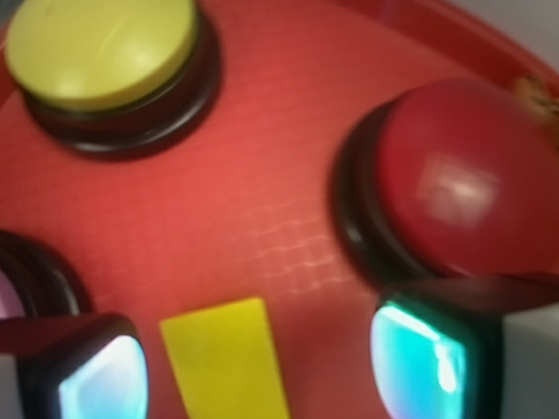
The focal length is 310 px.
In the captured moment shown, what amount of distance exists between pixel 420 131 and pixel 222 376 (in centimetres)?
9.3

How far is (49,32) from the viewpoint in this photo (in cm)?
9.2

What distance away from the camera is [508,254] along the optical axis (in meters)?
0.089

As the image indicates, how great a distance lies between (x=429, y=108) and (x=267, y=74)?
0.070 m

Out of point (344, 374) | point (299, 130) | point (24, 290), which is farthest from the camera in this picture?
point (299, 130)

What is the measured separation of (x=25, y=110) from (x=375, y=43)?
162 millimetres

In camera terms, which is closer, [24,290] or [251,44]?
[24,290]

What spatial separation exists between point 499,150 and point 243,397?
10.7 centimetres

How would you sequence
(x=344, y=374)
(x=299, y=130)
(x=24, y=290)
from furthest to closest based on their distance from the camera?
(x=299, y=130) > (x=344, y=374) > (x=24, y=290)

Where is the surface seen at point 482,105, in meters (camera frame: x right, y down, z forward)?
(0.066, -0.034, 0.101)

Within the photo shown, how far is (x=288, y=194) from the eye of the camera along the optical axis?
122 millimetres

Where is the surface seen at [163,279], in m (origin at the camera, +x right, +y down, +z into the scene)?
(-0.042, 0.025, 0.110)

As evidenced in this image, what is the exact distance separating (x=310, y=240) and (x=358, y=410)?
0.061 metres

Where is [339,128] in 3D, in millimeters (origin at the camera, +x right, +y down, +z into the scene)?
(25, -34, 132)

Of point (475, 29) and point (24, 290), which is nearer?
point (24, 290)

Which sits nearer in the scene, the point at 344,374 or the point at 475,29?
the point at 344,374

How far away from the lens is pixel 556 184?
0.318 ft

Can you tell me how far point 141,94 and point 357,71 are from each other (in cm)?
9.3

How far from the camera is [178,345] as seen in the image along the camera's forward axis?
0.275 ft

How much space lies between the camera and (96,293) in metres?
0.107

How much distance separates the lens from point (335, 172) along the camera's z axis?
0.412ft

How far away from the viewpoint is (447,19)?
0.141 m

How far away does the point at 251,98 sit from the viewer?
13.3 cm
